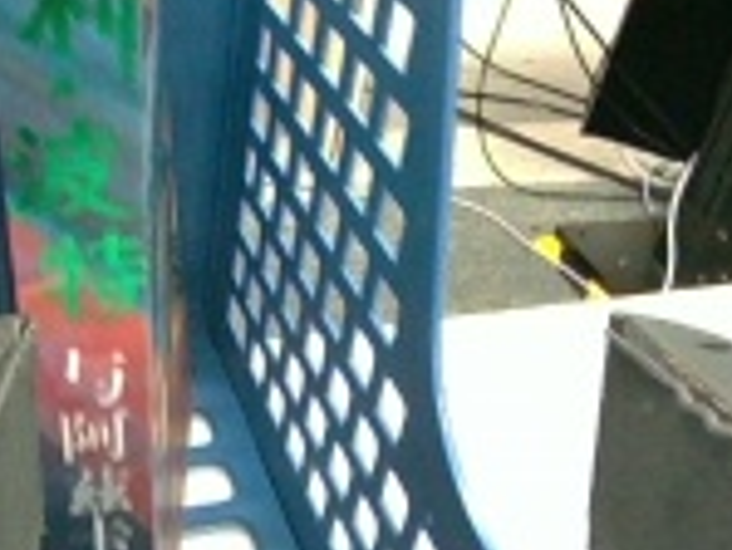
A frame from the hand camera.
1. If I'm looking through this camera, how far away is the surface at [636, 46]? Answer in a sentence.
In camera coordinates, the surface at [636, 46] has a depth of 1595 millimeters.
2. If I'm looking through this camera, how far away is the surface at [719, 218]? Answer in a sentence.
In camera coordinates, the surface at [719, 218] has a depth of 1549 millimeters.
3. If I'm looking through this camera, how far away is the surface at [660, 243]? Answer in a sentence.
In camera coordinates, the surface at [660, 243] has a depth of 1666 millimeters.
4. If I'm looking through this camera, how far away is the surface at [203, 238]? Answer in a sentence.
In camera coordinates, the surface at [203, 238] has a depth of 344 millimeters.
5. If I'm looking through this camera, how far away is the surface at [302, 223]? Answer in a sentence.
In camera coordinates, the surface at [302, 223] has a depth of 278 millimeters.
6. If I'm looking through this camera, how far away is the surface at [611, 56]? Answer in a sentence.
In camera coordinates, the surface at [611, 56] has a depth of 1624 millimeters.
